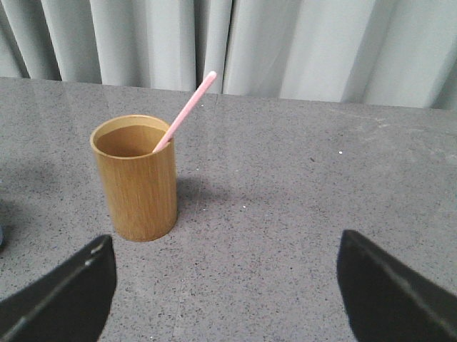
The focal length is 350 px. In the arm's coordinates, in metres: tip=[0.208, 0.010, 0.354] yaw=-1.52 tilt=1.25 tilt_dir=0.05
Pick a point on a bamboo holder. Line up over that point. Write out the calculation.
Bamboo holder: at (138, 177)
Where the gripper would land: below the picture
Offset right in the picture ≈ -0.093 m
Offset up in the picture ≈ 0.191 m
Picture right, in the arm's axes = (cos(yaw), sin(yaw)) = (cos(-1.52), sin(-1.52)) = (0.051, -0.999)
Picture up, in the arm's axes = (-sin(yaw), cos(yaw)) = (0.999, 0.051)
Move = offset right × picture right + offset up × picture up = -0.093 × (0.051, -0.999) + 0.191 × (0.999, 0.051) = (0.186, 0.103) m
New position = tip + move = (0.208, 0.010) + (0.186, 0.103) = (0.394, 0.113) m
Distance to move = √(0.186² + 0.103²) = 0.213 m
Lined up to begin with (within 0.02 m)? 0.213 ≥ 0.02, so no
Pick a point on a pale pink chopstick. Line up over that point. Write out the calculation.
Pale pink chopstick: at (211, 76)
Where the gripper would land: below the picture
Offset right in the picture ≈ -0.016 m
Offset up in the picture ≈ 0.209 m
Picture right, in the arm's axes = (cos(yaw), sin(yaw)) = (cos(-1.52), sin(-1.52)) = (0.051, -0.999)
Picture up, in the arm's axes = (-sin(yaw), cos(yaw)) = (0.999, 0.051)
Move = offset right × picture right + offset up × picture up = -0.016 × (0.051, -0.999) + 0.209 × (0.999, 0.051) = (0.208, 0.027) m
New position = tip + move = (0.208, 0.010) + (0.208, 0.027) = (0.416, 0.037) m
Distance to move = √(0.208² + 0.027²) = 0.210 m
Lined up to begin with (within 0.02 m)? 0.210 ≥ 0.02, so no
